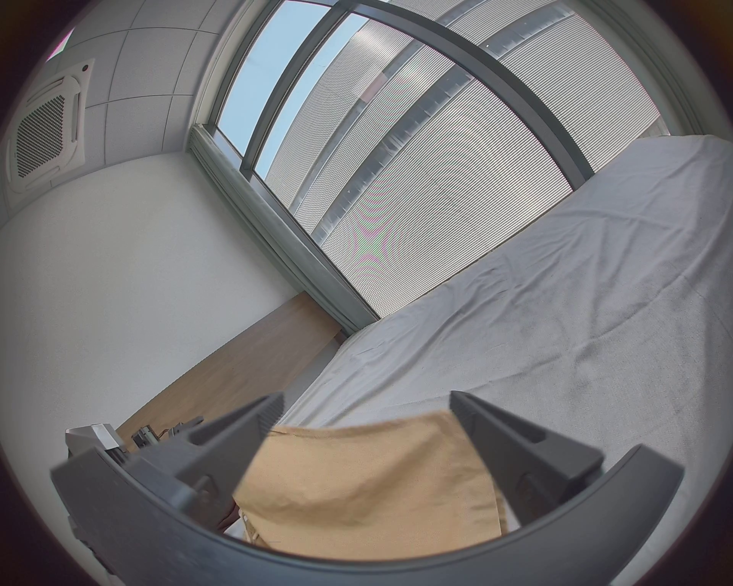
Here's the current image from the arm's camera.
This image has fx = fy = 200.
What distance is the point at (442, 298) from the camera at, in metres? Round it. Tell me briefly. About 0.75 m.
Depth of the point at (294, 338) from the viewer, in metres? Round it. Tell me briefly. Maybe 1.16 m.
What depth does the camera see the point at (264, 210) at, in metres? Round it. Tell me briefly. 1.22 m.
